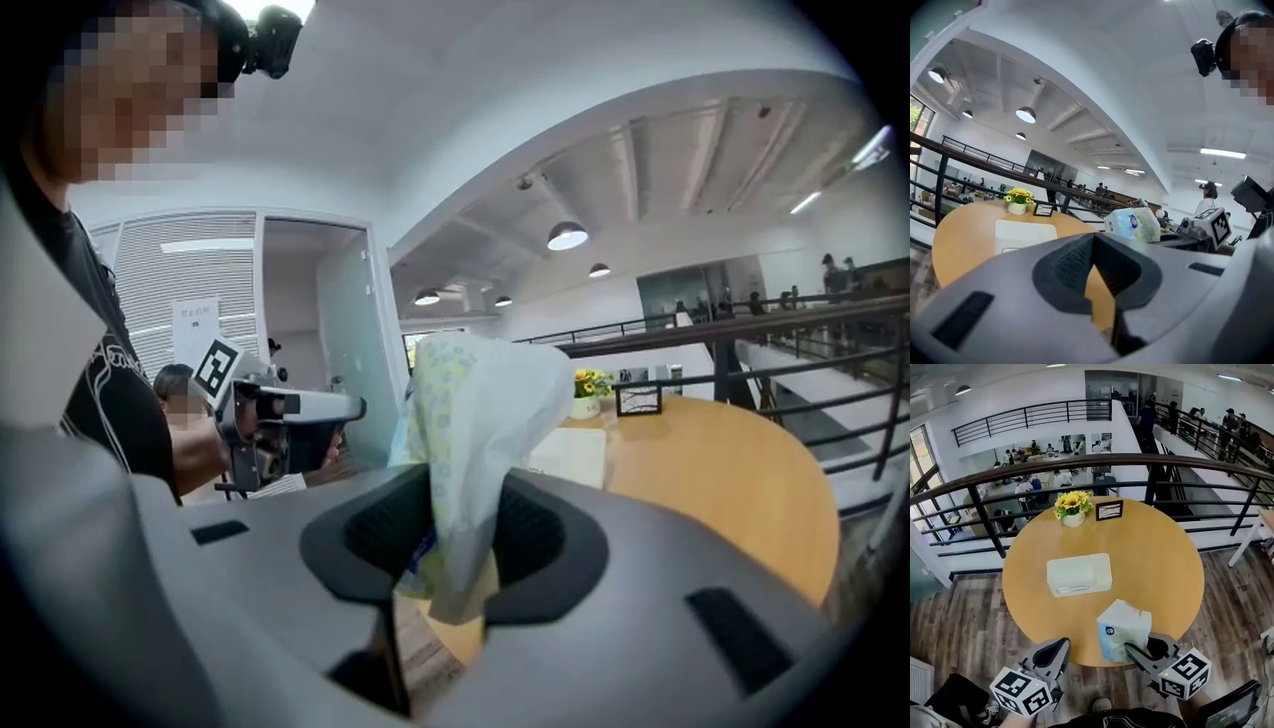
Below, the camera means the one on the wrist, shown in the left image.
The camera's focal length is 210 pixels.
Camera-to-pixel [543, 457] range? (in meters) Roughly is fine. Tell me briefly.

0.4 m, roughly.

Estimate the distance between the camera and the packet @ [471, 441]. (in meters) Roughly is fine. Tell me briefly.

Roughly 0.1 m from the viewpoint.

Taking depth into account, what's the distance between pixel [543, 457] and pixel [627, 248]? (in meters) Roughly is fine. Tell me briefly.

Straight line: 5.8 m.

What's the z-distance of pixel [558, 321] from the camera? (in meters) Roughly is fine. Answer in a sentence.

It's roughly 5.4 m from the lens.

